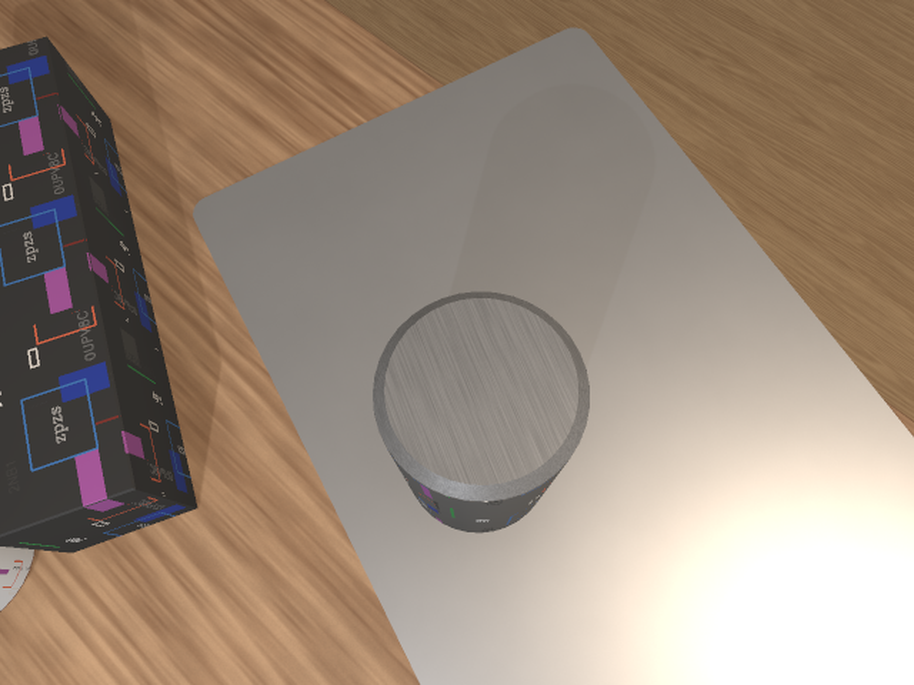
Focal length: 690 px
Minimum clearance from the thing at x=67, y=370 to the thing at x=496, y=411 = 0.10 meters
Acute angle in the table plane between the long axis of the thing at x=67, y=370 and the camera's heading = 17°
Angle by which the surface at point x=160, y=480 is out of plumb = 0°
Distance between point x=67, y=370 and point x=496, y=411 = 0.18 meters
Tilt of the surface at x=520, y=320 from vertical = 90°
